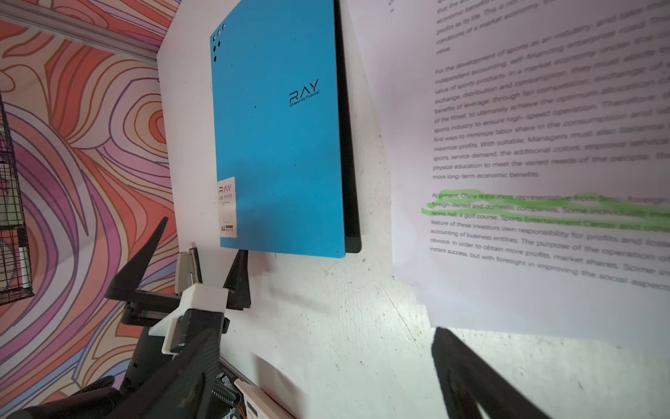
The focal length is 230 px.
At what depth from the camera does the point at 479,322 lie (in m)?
0.165

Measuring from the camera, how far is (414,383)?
20.3 cm

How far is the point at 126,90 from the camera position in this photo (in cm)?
63.2

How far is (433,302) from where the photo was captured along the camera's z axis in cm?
18.5

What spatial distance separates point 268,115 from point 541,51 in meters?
0.248

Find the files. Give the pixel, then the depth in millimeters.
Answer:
(543, 145), 136 millimeters

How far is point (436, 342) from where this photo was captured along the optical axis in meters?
0.094

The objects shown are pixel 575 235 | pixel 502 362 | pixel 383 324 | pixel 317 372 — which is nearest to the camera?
pixel 575 235

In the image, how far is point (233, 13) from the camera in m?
0.341

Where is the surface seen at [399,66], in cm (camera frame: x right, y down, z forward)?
(6.1, -10.7, 18.8)

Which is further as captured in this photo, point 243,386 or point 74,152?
point 74,152

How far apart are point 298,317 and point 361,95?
256 millimetres

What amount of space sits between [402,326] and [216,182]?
0.345 meters

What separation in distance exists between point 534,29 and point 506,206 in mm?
96

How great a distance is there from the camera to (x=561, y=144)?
0.430ft

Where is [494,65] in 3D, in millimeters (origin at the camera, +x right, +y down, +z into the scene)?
(109, -85, 148)

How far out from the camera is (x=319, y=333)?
28.0 cm
